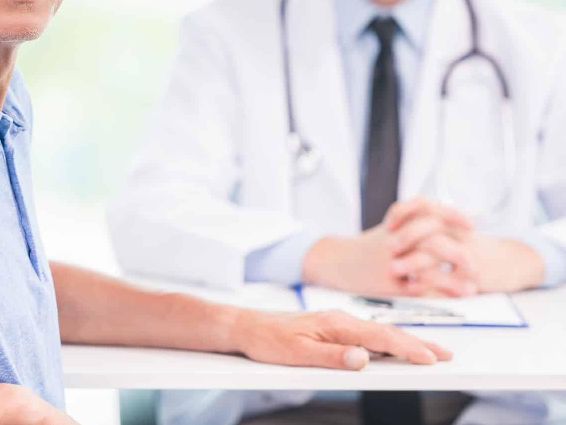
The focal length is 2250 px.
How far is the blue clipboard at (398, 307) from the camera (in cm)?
239.1
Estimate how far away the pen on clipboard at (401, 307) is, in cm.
244.1
